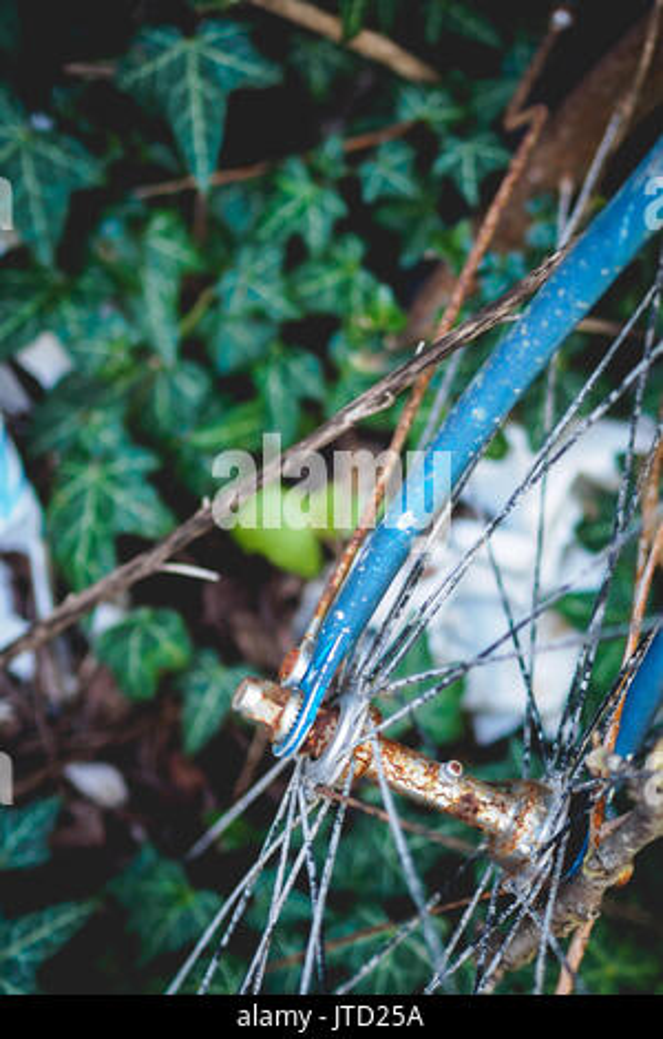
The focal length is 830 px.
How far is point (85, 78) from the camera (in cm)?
42.5
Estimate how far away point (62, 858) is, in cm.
54.8
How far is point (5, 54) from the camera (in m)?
0.41
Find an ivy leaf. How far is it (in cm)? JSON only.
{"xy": [195, 85], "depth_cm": 39.9}
